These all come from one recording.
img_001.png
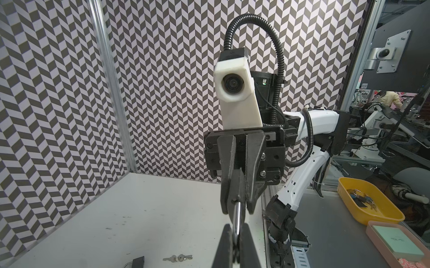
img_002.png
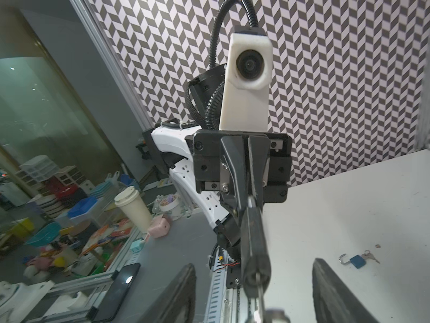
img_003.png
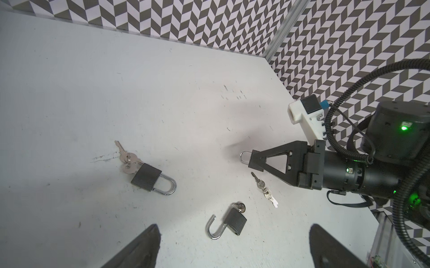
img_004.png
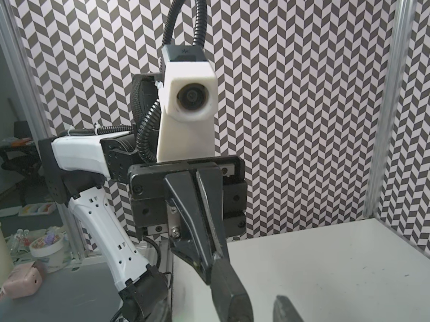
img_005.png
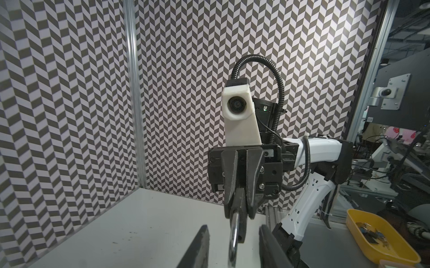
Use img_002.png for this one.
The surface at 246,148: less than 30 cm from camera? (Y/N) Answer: Y
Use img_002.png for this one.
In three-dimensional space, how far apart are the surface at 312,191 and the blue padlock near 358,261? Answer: 29.7 cm
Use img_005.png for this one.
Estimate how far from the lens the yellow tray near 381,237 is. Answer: 65.2 cm
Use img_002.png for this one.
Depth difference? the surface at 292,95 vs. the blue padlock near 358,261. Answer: 25.5 cm
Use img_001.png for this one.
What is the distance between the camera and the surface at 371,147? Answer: 110.0 cm
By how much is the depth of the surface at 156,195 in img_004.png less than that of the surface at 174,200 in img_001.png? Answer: 45.8 cm
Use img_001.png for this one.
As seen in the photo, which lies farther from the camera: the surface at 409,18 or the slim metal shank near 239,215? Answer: The surface at 409,18
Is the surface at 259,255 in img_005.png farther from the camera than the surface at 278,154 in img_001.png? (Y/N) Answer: Y
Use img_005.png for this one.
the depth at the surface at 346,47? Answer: 57.9 cm
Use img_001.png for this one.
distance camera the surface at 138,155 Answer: 84.1 cm
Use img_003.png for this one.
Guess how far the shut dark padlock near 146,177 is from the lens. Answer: 21.9 cm
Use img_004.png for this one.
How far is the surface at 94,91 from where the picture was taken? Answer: 65.1 cm
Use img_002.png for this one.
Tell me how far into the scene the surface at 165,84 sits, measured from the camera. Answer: 68.8 cm
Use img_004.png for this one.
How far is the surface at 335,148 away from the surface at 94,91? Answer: 75.0 cm
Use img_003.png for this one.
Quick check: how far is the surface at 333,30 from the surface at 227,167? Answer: 57.7 cm
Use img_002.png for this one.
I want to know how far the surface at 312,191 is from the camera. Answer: 63.4 cm
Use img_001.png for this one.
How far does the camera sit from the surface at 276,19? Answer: 55.4 cm
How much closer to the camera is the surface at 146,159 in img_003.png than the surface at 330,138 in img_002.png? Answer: 41.3 cm
